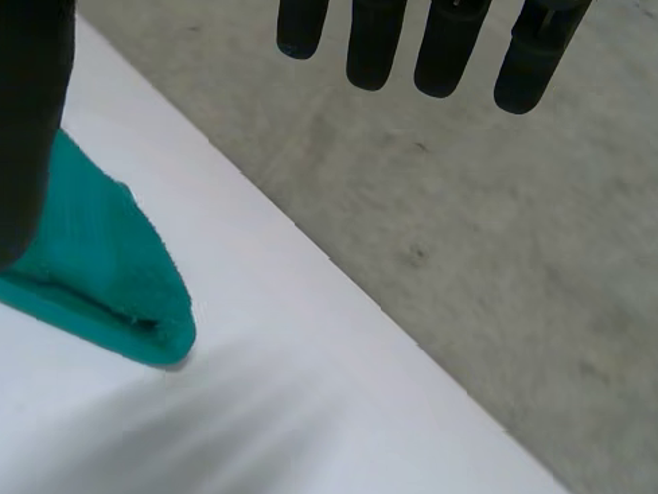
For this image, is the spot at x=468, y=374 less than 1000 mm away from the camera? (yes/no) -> Yes
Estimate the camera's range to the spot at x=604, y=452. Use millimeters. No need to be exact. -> 552
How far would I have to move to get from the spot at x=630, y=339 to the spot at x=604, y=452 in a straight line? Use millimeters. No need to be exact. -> 119
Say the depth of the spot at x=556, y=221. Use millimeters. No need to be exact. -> 548
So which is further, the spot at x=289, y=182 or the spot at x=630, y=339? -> spot at x=289, y=182
